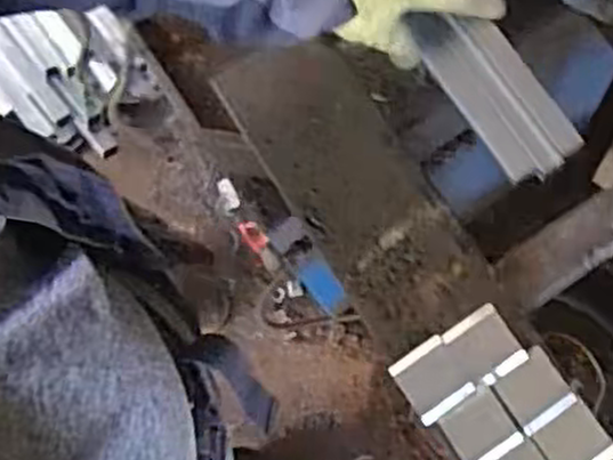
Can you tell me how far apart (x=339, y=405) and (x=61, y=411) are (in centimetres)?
109.6

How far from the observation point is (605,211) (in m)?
0.620

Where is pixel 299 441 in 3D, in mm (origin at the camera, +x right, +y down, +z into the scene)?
(-6, 340, 1475)

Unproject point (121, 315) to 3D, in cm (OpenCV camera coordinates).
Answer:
(-9.4, 4.4, 48.4)

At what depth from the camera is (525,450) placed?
0.567 m

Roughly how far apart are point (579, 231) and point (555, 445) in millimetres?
158

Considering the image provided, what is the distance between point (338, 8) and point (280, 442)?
1.023 metres

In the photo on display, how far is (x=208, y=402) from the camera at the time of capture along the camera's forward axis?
54.4 cm

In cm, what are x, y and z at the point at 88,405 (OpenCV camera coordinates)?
(-9.7, 7.9, 42.8)

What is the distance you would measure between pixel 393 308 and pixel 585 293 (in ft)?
3.045

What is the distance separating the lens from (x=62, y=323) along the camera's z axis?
16.99 inches

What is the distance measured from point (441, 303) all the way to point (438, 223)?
60 millimetres

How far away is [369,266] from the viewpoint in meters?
0.647

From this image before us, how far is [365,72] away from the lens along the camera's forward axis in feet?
2.733

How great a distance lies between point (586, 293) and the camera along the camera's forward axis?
57.97 inches

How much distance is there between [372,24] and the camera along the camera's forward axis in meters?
0.608

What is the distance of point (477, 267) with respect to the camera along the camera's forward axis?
635 mm

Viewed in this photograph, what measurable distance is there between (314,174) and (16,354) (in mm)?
319
